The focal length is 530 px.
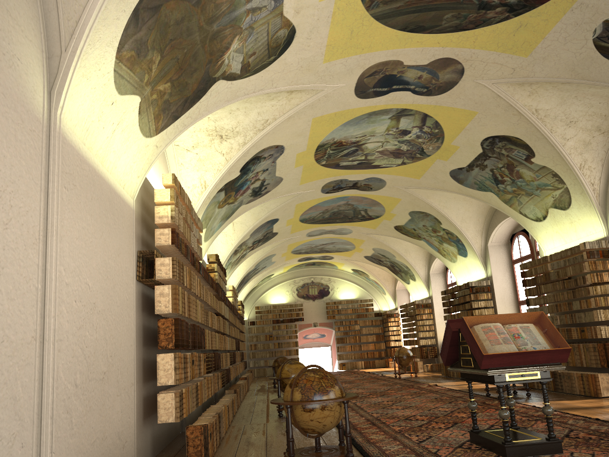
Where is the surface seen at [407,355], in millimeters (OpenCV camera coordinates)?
(4841, 5494, 24883)

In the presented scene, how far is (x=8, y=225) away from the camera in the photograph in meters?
4.38

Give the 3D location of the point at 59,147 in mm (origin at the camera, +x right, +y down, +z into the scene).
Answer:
(-2485, -932, 5355)

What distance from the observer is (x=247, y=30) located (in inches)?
323

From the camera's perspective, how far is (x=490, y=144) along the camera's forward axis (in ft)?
48.2

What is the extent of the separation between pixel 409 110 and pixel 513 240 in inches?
388

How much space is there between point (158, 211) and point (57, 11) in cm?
400

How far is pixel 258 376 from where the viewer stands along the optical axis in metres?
36.4

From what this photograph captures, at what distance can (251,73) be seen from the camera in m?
9.48

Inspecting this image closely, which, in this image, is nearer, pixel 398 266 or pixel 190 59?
pixel 190 59

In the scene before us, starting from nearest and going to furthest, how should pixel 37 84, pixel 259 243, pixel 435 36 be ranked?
1. pixel 37 84
2. pixel 435 36
3. pixel 259 243

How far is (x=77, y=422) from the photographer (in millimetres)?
5446

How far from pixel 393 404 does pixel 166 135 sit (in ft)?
31.2

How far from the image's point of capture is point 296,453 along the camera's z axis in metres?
7.43

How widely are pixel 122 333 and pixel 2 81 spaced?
391cm

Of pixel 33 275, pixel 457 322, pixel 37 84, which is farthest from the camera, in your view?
pixel 457 322

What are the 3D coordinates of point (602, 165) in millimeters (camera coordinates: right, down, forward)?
(7727, -1918, 13689)

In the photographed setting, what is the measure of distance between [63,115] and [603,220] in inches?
530

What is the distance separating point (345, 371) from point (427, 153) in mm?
21389

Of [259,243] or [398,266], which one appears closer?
[259,243]

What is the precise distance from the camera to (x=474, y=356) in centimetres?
746

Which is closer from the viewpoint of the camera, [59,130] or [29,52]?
[29,52]

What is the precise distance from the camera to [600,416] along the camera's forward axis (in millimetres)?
10157
